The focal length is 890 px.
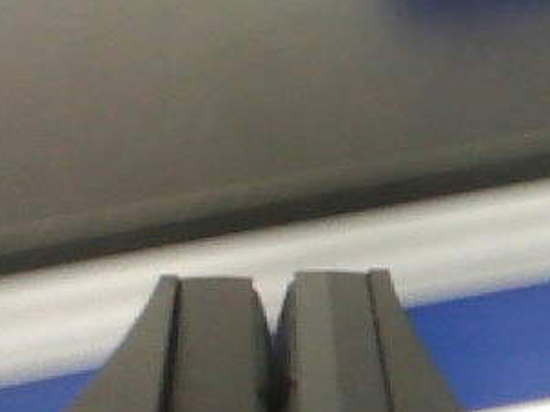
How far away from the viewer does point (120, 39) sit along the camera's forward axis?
1.409ft

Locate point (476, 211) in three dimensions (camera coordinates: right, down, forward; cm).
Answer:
(8.6, 0.2, 38.5)

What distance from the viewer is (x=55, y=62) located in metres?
0.421

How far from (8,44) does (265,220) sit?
18.4 cm

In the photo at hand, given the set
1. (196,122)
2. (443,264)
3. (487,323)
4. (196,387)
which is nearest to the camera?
(196,387)

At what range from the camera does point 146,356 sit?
98mm

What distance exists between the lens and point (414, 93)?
365 millimetres

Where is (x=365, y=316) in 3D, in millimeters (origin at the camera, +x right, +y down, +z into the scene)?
(11, 13, 105)

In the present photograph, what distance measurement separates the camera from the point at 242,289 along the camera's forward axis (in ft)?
0.370

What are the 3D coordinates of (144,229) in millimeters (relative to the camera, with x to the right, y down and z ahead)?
(-49, 9, 337)

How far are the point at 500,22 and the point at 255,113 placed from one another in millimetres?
120

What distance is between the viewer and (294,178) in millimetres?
336

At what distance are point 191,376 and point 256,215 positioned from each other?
241mm

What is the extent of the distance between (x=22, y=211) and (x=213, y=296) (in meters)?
0.248

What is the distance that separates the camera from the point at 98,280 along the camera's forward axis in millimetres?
359

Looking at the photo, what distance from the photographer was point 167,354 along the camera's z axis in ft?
0.327

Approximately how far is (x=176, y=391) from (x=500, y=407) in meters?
0.426

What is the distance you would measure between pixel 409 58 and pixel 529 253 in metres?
0.106

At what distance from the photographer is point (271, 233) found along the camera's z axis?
345 mm

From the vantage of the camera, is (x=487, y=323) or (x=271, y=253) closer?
(x=271, y=253)

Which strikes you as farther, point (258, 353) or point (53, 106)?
point (53, 106)

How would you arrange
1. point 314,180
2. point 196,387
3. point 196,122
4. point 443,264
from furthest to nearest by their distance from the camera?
point 443,264, point 196,122, point 314,180, point 196,387

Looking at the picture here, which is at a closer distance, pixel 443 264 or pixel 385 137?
pixel 385 137
